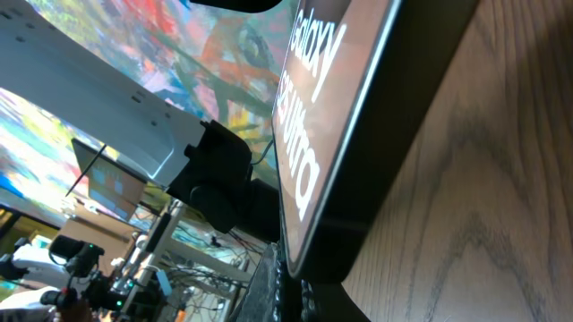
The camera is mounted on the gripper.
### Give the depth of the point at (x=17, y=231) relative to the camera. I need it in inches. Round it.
160 in

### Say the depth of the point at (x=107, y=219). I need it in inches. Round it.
144 in

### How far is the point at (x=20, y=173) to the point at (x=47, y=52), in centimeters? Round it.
371 cm

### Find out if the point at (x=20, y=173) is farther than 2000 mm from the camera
yep

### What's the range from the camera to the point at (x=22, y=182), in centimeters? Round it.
319 cm

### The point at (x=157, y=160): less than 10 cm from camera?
nope

